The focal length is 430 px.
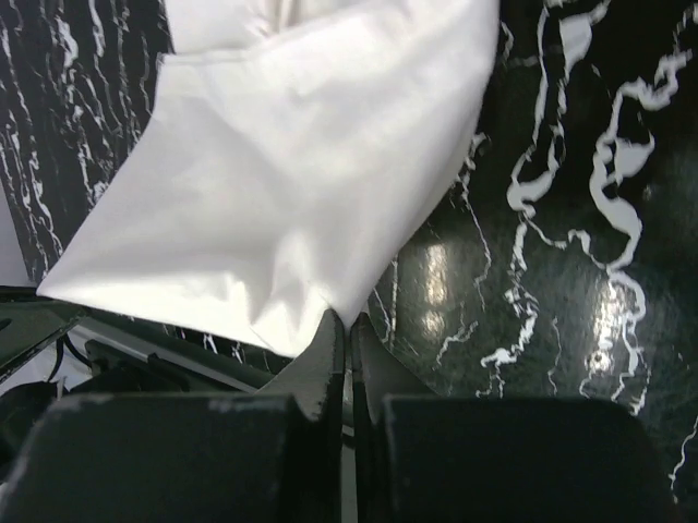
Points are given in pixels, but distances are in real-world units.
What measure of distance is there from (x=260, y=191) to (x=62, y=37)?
1.067 feet

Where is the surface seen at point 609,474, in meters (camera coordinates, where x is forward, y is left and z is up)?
(0.030, -0.018, -0.015)

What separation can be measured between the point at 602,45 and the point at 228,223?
0.21 meters

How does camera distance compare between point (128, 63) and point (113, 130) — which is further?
point (113, 130)

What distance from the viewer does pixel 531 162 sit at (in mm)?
223

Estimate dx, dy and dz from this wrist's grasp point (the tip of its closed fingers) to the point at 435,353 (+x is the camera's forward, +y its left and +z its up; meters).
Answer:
(0.139, -0.057, -0.040)

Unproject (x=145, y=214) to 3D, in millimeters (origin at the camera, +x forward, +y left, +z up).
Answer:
(258, 126, 32)

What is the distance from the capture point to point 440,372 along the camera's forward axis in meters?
0.29

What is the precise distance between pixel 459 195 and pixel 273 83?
0.14 meters

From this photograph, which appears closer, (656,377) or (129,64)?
(656,377)

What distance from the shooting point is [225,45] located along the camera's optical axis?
0.29m

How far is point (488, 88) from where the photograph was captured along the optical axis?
0.22 meters

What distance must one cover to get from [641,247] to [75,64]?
1.615ft

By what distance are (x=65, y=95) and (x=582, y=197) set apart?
0.48m

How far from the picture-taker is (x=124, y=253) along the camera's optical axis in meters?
0.24

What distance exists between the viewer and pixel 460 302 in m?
0.27

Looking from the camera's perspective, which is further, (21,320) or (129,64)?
(129,64)

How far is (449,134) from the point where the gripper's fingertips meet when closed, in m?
0.10

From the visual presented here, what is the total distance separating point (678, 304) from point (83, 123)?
0.51 m

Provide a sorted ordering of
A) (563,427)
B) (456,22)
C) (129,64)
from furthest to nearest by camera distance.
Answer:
(129,64), (456,22), (563,427)

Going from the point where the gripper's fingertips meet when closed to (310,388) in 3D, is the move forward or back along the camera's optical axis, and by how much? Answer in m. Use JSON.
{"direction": "back", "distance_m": 0.067}

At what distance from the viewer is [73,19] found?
15.28 inches

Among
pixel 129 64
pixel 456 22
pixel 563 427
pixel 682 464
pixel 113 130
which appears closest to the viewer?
pixel 563 427

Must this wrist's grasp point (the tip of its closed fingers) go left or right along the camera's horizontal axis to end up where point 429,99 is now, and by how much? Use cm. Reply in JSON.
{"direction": "right", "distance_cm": 3.8}

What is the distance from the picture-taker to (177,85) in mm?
309

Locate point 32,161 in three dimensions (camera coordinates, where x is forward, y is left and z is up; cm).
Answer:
(50.8, 38.7, 12.6)

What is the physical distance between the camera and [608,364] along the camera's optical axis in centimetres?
23.2
